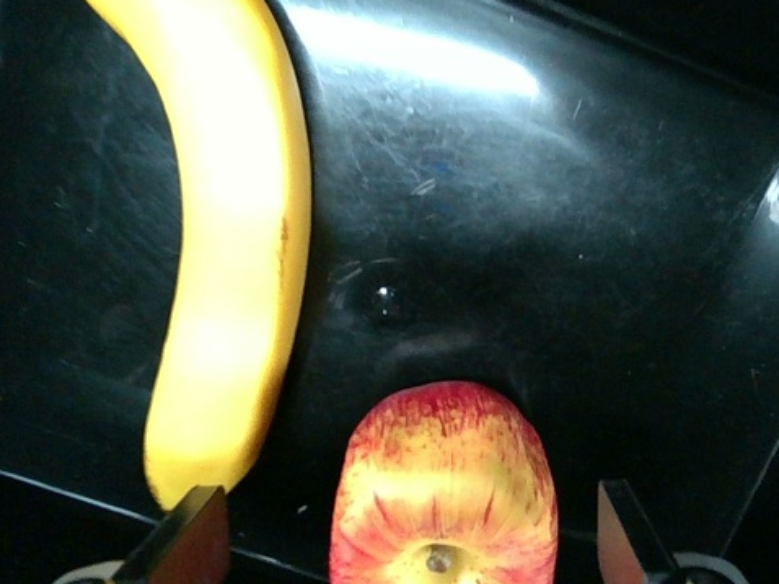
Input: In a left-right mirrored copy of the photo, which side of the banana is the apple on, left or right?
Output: left
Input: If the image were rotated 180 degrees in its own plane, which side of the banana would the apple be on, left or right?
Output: left
